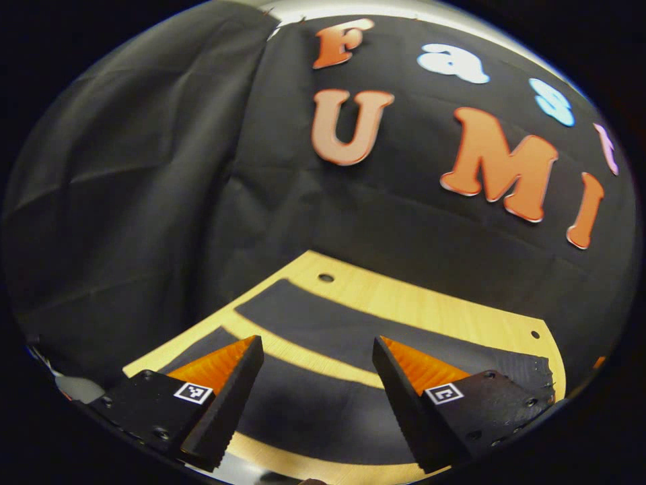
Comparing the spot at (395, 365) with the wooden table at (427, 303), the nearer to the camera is the spot at (395, 365).
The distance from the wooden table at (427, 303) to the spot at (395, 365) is 68.4 centimetres.
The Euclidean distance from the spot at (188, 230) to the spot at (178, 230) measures 4.3 centimetres.
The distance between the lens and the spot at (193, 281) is 82.0 centimetres.
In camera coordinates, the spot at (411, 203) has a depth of 66.3 centimetres.
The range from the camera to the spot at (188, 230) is 70.8 centimetres.
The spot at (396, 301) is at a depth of 66.6 centimetres.
